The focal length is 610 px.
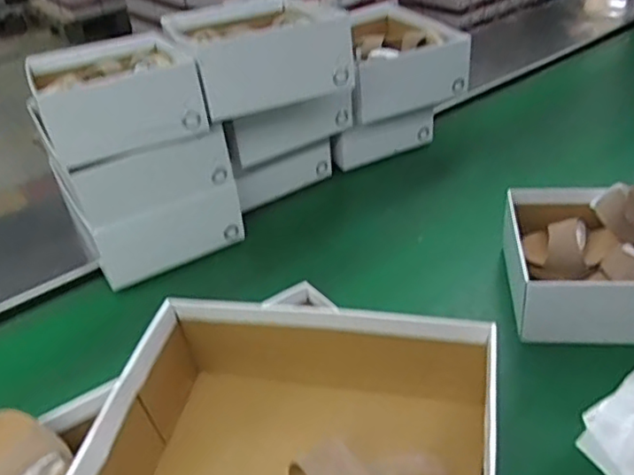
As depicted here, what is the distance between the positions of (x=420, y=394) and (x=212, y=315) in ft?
0.695

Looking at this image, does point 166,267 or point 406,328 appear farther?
point 166,267

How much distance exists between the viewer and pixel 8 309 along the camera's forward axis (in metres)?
0.964

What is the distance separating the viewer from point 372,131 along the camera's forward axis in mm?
1207

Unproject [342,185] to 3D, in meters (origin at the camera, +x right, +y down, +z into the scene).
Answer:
(0.050, -0.104, 1.228)

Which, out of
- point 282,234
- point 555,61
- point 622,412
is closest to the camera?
point 622,412

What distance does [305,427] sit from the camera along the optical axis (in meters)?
0.604

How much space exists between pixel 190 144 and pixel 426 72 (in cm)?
51.8

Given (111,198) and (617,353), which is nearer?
(617,353)

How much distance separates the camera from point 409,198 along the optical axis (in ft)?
4.164

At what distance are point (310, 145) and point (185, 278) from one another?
0.337 m

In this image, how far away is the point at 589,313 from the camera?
2.459ft

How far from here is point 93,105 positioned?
2.786 ft

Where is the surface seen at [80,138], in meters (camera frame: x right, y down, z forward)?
(-0.329, -0.137, 0.853)

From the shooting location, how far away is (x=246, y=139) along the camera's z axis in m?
1.020

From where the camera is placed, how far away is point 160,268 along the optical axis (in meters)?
1.003

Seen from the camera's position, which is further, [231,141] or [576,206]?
[231,141]

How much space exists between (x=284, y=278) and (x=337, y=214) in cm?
18.9

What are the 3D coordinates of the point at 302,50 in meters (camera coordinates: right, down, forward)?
(-0.023, -0.294, 0.968)

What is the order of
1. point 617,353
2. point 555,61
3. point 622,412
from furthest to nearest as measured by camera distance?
point 555,61, point 617,353, point 622,412

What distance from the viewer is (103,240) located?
0.928 m

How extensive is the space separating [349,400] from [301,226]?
0.606 meters

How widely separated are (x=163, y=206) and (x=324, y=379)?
1.522 feet
